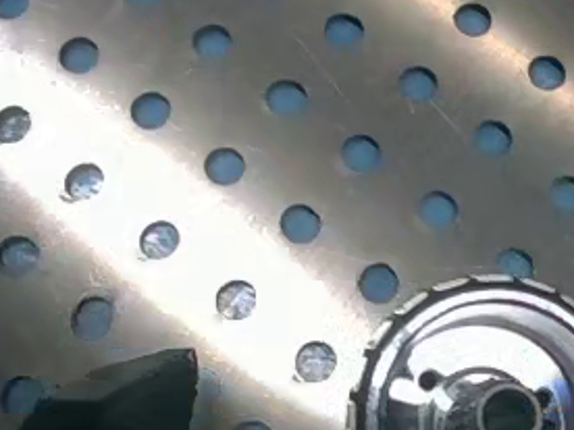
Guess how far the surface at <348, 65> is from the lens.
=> The surface at <348, 65> sits about 6 inches away.
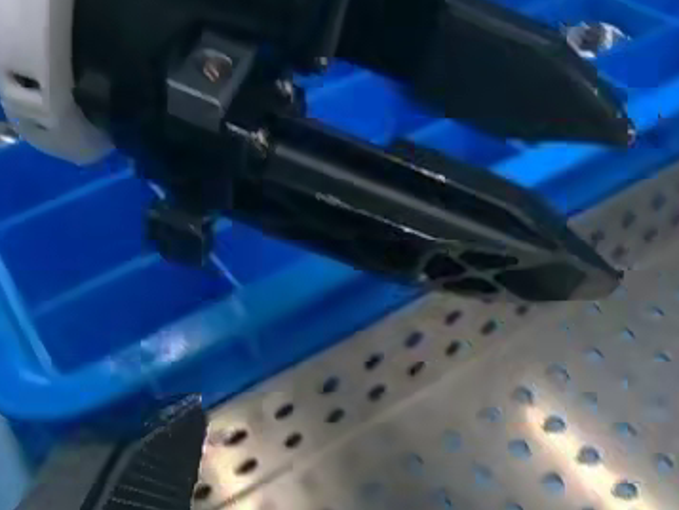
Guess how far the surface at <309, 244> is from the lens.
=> The surface at <309, 244> sits about 6 inches away.
